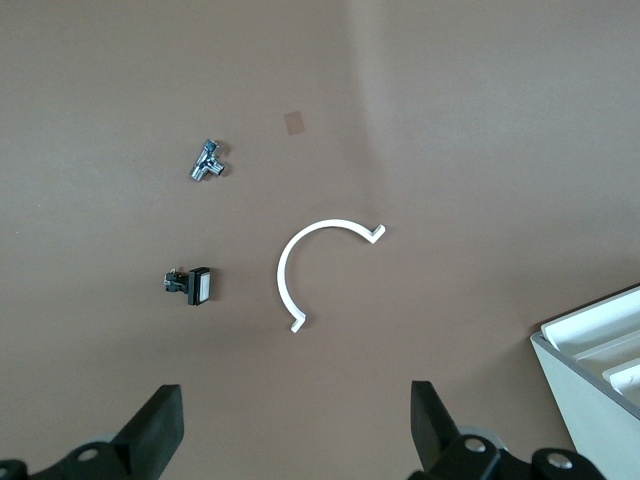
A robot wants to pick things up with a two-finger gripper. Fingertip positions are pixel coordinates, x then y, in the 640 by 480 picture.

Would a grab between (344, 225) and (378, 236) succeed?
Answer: No

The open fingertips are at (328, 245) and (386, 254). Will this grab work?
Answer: No

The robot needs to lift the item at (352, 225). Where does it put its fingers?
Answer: [[358, 244], [363, 216]]

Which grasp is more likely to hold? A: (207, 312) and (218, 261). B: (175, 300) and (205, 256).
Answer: B

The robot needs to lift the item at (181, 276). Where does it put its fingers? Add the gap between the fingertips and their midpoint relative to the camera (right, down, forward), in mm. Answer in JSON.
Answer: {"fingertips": [[175, 262], [205, 308]], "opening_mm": 82, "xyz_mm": [-195, 61, 572]}

